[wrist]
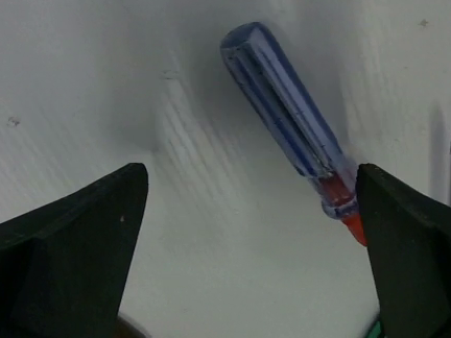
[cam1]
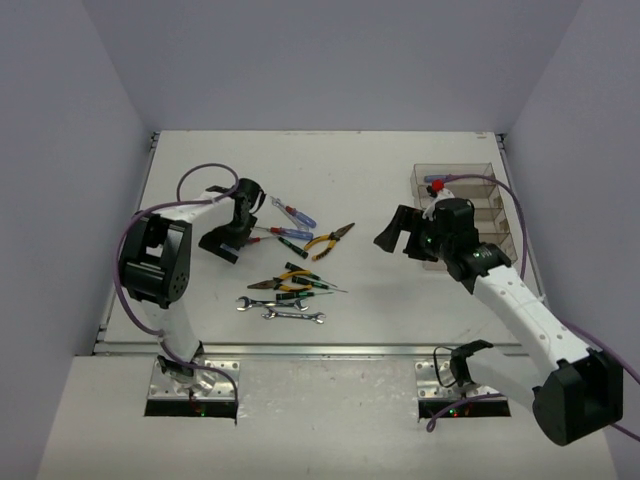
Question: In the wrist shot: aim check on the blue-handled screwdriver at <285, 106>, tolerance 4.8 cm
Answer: Yes.

